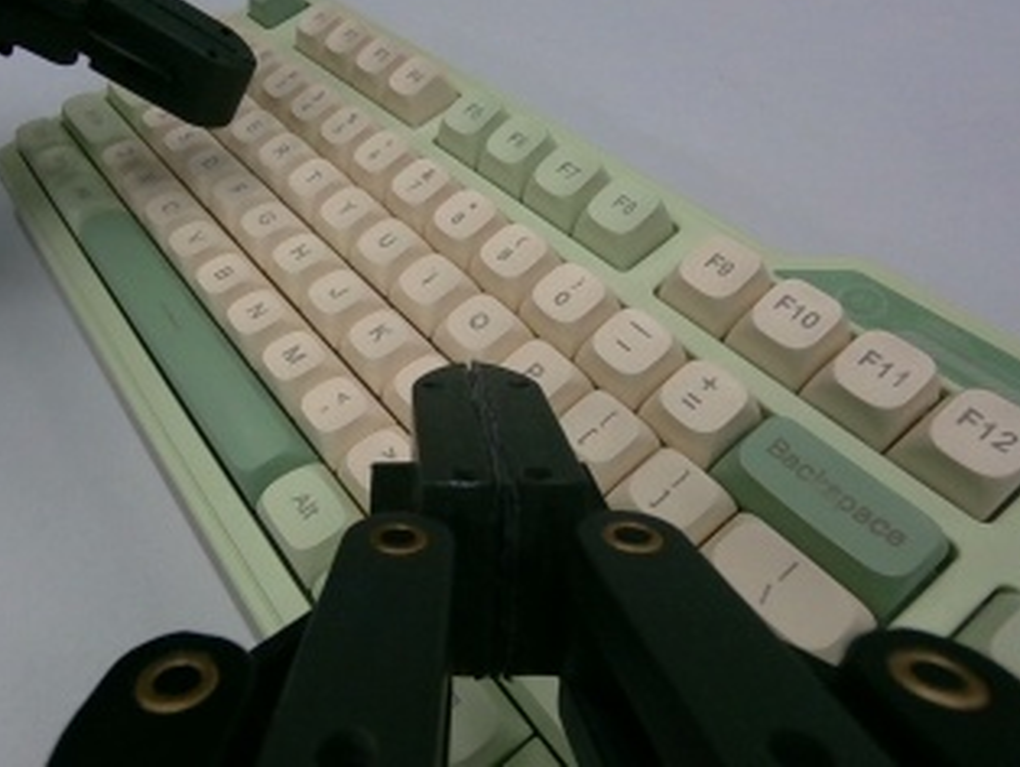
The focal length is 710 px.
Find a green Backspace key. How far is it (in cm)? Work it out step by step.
Location: (836, 489)
Opposite edges: (802, 550), (863, 474)
Span in pixels = sqrt((863 - 802)^2 + (550 - 474)^2) = 97 px
Physical span: about 1.7 cm
Distance = focal length * physical span / span in pixels = 710 * 1.7 / 97 = 12.4 cm
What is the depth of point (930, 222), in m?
0.20
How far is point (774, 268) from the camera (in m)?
0.16
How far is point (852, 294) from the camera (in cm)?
15.3
